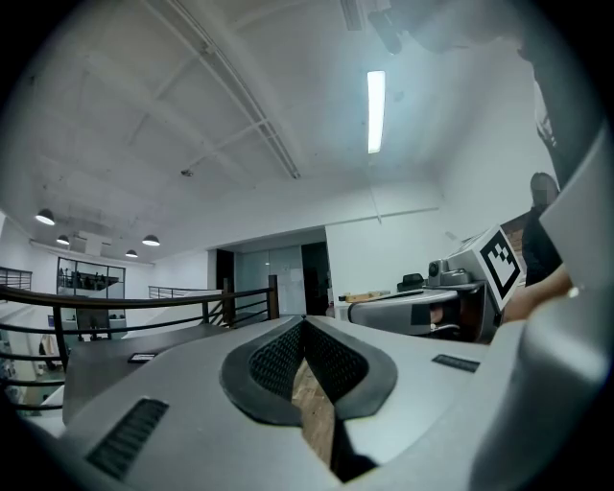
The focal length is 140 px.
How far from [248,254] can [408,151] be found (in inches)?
239.61

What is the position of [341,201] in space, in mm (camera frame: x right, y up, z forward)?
(762, 896, 2824)

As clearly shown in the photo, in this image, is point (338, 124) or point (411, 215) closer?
point (338, 124)

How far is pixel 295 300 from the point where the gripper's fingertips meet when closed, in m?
5.160

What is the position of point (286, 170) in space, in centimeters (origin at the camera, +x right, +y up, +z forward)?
(-37.2, 163.6, 290.5)

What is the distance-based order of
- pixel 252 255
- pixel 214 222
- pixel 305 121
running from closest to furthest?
pixel 305 121, pixel 214 222, pixel 252 255

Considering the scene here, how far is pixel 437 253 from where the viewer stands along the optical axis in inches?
84.00

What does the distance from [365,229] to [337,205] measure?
735 mm

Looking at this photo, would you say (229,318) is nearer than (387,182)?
No

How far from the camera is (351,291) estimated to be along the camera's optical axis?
249.6 centimetres

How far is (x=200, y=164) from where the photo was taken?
2546 mm

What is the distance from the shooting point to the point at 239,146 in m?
2.337

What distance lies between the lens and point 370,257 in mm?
2513

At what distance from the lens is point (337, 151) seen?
2.591m

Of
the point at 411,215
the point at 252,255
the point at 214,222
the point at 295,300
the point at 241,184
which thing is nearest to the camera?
the point at 411,215

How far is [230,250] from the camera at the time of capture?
5.286m

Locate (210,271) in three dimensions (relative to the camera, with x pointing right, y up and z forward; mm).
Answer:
(-2983, -842, 4145)

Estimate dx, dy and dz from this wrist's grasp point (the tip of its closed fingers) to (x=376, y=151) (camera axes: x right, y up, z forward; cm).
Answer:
(111.1, 151.1, 173.9)

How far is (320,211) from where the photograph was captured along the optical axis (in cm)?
291.4

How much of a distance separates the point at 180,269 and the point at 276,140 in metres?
5.392

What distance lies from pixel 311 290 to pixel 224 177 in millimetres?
4292

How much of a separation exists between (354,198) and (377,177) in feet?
2.376

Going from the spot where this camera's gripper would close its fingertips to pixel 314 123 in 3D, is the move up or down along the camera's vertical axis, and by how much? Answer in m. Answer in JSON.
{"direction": "up", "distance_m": 2.077}

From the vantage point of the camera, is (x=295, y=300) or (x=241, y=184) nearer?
(x=241, y=184)

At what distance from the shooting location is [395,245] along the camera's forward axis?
2408 millimetres

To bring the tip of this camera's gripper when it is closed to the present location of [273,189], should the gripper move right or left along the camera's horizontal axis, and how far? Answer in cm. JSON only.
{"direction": "left", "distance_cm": 73.2}

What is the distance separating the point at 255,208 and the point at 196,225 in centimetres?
236.3
